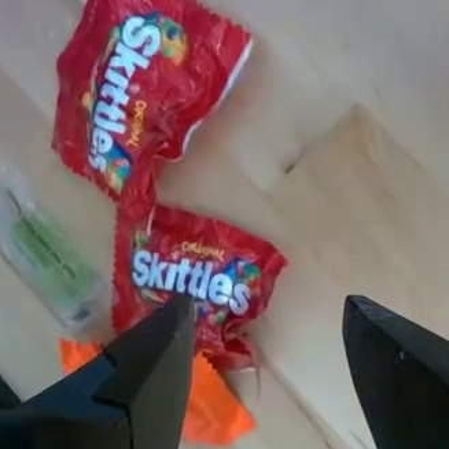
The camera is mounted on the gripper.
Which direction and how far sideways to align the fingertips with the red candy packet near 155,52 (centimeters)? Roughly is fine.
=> From here, 4 centimetres to the left.
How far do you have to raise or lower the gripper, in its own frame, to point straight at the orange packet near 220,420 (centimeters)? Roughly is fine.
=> It's 7 centimetres down in the gripper's frame.
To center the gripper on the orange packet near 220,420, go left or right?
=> Left, I think.
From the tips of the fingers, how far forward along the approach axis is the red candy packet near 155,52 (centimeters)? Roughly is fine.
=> 7 centimetres more.
